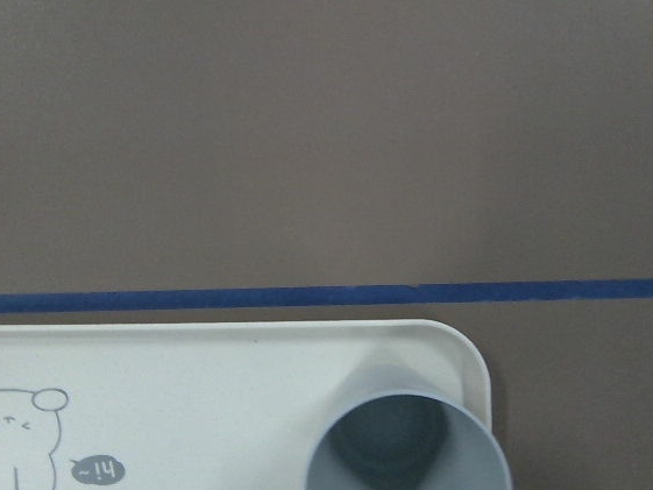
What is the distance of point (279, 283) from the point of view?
0.282 m

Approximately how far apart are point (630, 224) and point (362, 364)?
156mm

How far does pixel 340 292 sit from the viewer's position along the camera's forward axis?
282 millimetres

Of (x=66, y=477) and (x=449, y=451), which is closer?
(x=449, y=451)

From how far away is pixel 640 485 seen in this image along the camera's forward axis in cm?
28.1

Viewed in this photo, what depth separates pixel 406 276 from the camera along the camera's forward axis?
28.1 cm

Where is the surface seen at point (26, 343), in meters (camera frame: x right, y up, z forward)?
(-0.158, -0.052, 0.281)

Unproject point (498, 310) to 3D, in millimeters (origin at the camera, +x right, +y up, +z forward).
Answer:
(90, -34, 280)

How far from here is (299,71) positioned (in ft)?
0.920

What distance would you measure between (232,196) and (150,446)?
0.139 metres

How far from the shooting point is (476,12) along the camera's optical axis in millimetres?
279

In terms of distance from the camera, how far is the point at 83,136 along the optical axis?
0.928 ft

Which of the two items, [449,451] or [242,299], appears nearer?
[449,451]

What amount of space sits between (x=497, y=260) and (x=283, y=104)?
0.450 ft

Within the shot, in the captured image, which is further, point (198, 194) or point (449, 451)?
point (198, 194)

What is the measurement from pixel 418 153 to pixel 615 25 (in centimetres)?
11.9

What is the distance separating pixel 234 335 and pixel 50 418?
0.354 feet

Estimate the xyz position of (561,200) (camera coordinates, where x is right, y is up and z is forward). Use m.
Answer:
(0.121, 0.023, 0.279)

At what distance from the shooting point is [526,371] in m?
0.281

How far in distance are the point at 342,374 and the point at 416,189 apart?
0.338 feet

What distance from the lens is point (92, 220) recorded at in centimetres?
28.3
